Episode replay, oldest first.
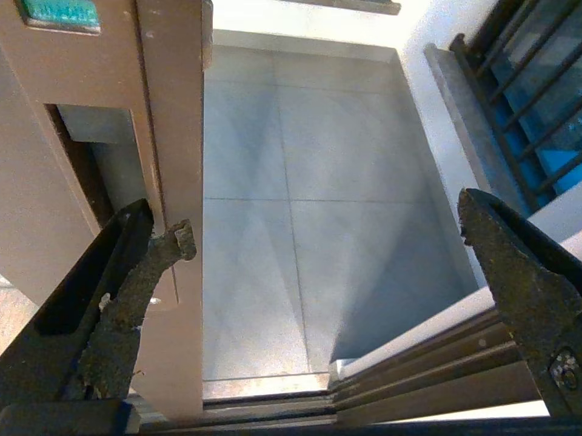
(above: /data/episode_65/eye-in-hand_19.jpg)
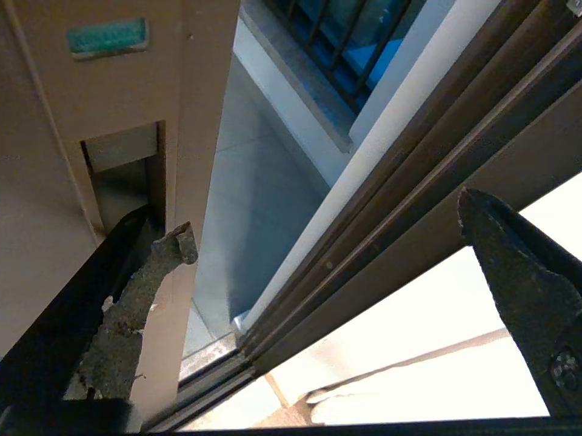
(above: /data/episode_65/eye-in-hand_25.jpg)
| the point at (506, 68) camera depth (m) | 0.25 |
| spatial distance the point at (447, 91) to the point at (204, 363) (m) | 1.03 |
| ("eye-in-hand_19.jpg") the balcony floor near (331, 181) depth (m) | 1.43 |
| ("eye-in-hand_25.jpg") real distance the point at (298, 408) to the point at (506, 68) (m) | 1.06 |
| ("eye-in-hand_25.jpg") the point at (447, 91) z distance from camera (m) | 0.28 |
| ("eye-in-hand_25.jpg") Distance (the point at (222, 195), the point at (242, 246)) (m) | 0.19 |
